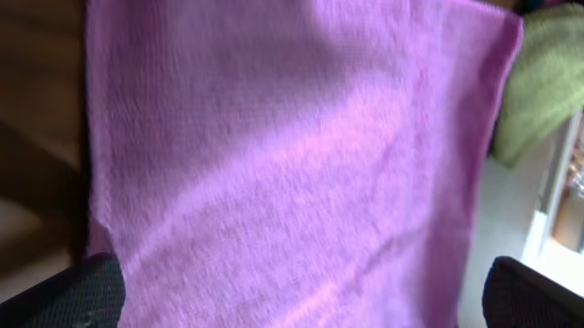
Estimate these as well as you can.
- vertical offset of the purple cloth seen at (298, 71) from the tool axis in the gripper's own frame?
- 2.7 cm up
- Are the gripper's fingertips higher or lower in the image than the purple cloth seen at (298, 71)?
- Lower
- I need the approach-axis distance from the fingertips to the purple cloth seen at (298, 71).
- Approximately 7.7 cm
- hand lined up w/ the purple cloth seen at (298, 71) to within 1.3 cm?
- No
